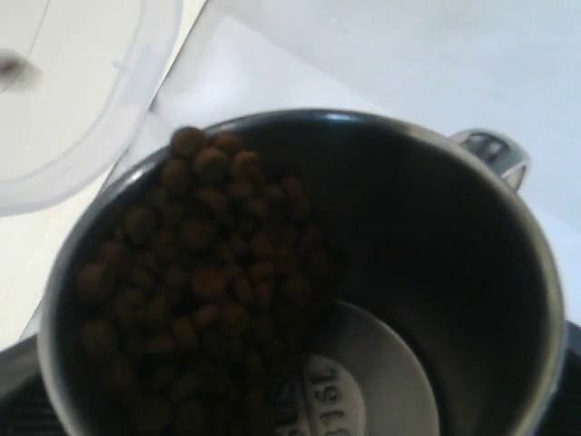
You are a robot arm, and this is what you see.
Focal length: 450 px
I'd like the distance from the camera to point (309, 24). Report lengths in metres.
0.411 m

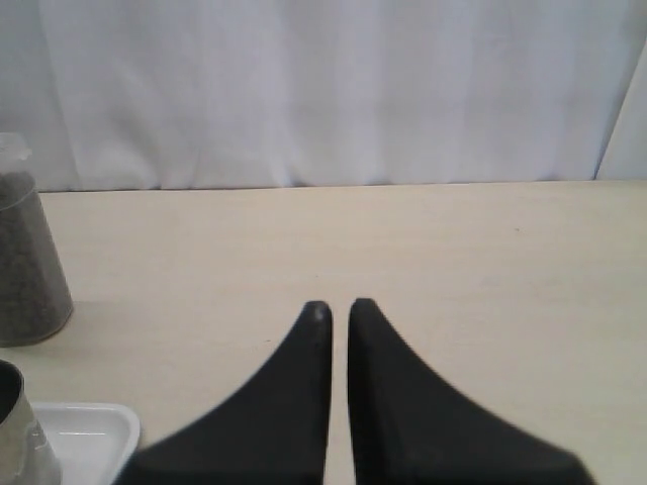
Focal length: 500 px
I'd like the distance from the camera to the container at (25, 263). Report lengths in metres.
0.416 m

